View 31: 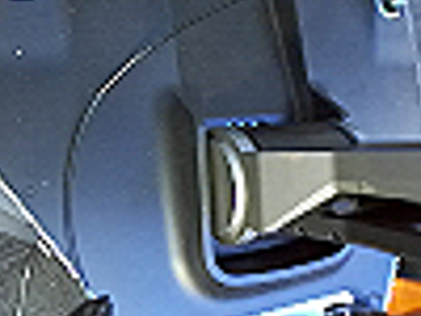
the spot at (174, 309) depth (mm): 428
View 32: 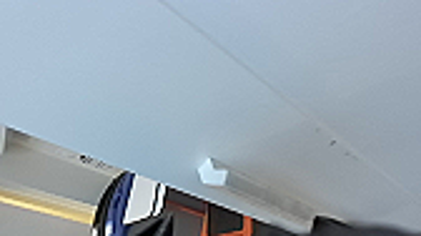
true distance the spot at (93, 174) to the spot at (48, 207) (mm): 451
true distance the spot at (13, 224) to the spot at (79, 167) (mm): 691
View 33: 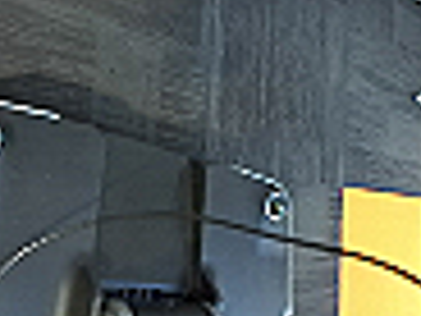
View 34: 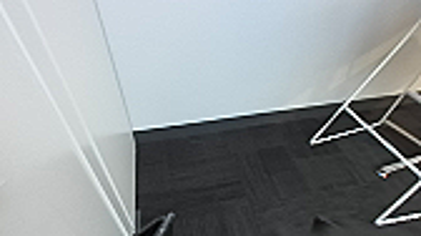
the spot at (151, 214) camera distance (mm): 1004
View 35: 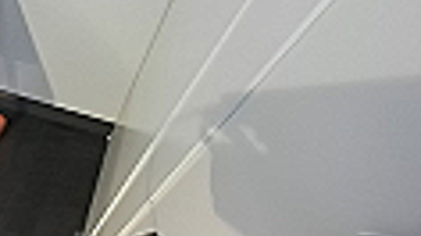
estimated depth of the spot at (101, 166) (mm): 1369
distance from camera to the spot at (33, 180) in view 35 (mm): 1192
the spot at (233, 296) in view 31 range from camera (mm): 457
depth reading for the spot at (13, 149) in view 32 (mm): 1613
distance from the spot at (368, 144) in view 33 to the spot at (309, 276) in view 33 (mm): 695
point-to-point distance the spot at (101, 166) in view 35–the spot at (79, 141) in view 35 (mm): 150
